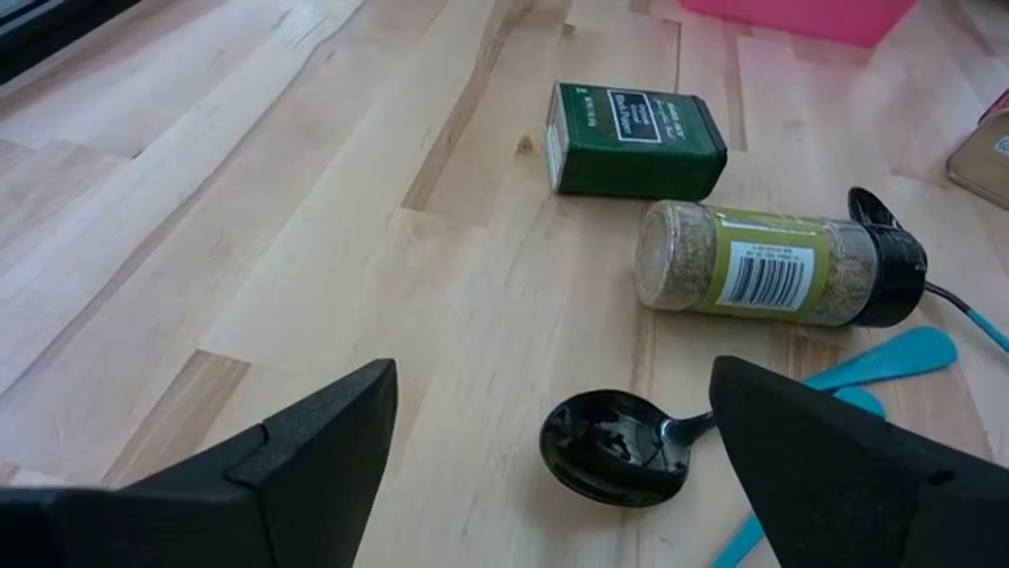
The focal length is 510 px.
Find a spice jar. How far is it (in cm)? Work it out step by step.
Location: (730, 262)
Edges: (775, 317), (785, 217)
Span in pixels = sqrt((785 - 775)**2 + (317 - 217)**2) = 100 px
Real span ~ 4.0 cm
Depth = focal length * real span / span in pixels = 510 * 4.0 / 100 = 20.4 cm
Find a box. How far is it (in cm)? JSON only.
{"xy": [636, 147], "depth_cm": 24.0}
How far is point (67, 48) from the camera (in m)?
0.294
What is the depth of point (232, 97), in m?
0.283
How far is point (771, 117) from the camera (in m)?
0.328
